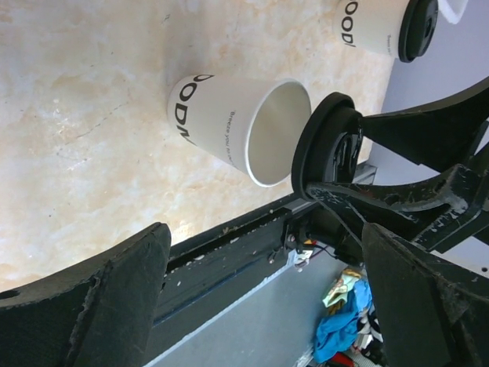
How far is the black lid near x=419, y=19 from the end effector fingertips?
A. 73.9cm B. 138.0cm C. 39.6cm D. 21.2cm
C
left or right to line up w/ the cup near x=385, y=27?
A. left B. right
B
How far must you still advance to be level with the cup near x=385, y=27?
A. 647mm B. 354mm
B
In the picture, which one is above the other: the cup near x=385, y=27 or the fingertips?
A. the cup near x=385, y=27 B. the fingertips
A
